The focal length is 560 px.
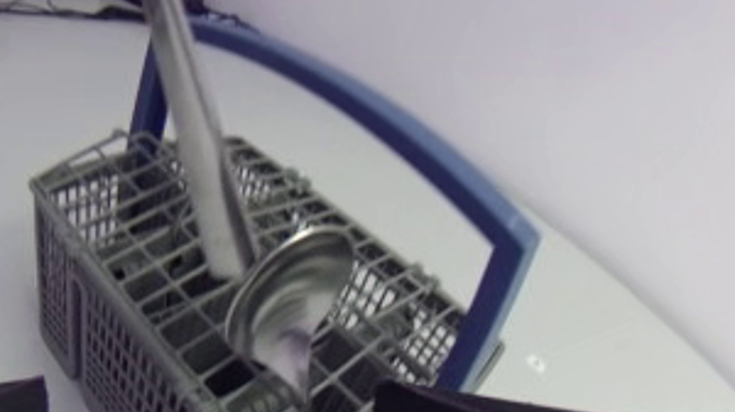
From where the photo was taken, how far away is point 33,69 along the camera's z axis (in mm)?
627

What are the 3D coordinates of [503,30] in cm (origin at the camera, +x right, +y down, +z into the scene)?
(19.3, -23.4, 71.7)

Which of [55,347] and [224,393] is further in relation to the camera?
[55,347]

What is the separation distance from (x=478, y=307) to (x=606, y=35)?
1.891ft

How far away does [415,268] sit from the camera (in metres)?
0.292

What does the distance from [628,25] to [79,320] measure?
0.657 m

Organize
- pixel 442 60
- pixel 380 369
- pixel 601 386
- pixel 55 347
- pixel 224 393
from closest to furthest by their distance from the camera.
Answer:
1. pixel 224 393
2. pixel 380 369
3. pixel 55 347
4. pixel 601 386
5. pixel 442 60

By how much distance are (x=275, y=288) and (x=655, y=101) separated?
2.043 ft

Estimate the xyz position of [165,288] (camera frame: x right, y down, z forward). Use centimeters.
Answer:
(-8.4, 3.5, 22.2)

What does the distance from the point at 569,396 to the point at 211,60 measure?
2.245 feet

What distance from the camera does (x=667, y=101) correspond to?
1.967 feet

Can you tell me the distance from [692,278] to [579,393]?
11.23 inches

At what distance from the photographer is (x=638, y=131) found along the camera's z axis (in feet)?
2.074

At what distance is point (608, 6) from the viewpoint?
24.35 inches

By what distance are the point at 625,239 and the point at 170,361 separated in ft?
2.067

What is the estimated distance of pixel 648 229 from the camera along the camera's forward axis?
64.5cm

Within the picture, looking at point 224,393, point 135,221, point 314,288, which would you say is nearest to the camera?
point 314,288

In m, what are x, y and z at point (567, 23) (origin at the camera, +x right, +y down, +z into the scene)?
(0.267, -0.231, 0.659)

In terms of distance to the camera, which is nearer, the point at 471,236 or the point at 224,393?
the point at 224,393

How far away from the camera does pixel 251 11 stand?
1009 mm

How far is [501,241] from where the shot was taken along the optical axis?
17.4 cm

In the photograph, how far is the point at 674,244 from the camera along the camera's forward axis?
0.624 m

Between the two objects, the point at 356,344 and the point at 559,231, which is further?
the point at 559,231
